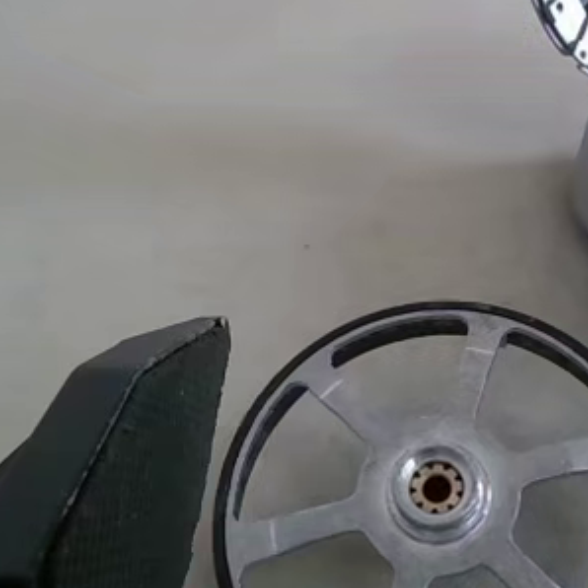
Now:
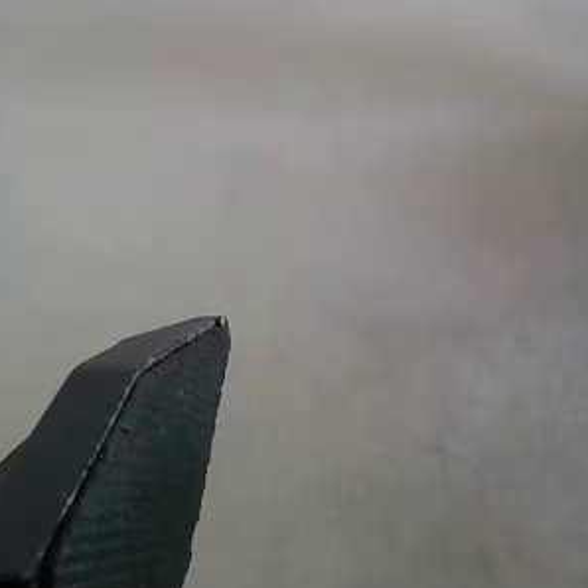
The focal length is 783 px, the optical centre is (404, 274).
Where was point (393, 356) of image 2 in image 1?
hidden
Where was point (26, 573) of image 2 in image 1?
on the gripper
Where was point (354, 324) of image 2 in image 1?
hidden
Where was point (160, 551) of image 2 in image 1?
on the gripper
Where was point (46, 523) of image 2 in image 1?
on the gripper
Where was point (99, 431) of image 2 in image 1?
on the gripper
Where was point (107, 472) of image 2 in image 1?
on the gripper
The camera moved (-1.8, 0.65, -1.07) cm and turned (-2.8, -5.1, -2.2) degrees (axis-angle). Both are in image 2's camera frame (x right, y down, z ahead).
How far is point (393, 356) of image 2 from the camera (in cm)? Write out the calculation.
In image 1: hidden, so can't triangulate
Depth ≈ 18.3 cm
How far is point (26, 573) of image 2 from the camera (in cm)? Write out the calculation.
In image 1: it moves with the camera, so can't triangulate
Depth ≈ 5.6 cm
